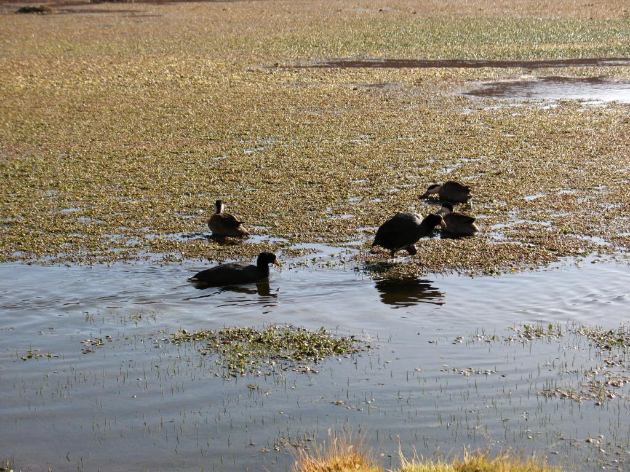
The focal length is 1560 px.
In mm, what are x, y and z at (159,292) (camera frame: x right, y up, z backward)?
(-2132, -772, -21406)

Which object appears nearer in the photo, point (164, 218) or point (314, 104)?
point (164, 218)

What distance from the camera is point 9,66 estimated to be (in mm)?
65062

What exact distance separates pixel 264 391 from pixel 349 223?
11.6 m

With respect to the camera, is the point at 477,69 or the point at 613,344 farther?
the point at 477,69

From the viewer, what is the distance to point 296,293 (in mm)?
21531

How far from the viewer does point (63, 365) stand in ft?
55.8

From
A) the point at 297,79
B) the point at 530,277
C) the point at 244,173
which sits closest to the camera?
the point at 530,277

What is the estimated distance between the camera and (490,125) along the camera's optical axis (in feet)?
143

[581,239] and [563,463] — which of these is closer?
[563,463]

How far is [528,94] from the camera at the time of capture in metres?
54.6

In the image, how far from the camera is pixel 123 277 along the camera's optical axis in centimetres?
2245

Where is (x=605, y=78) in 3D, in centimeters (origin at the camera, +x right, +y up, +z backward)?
(1155, 624, -6197)

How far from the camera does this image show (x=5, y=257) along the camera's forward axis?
24.1 metres

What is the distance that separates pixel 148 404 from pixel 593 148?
24.3m

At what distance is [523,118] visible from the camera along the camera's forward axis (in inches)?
1788

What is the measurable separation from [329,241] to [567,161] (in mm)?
11245

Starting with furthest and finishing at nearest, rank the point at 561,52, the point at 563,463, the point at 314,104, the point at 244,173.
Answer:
the point at 561,52, the point at 314,104, the point at 244,173, the point at 563,463

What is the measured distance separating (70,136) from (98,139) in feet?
3.68

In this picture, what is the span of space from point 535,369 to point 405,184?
1573 cm

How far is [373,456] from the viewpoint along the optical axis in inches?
520

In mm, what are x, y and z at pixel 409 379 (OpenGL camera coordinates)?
(980, -1491, -16187)

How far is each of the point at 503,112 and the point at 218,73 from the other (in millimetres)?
20137
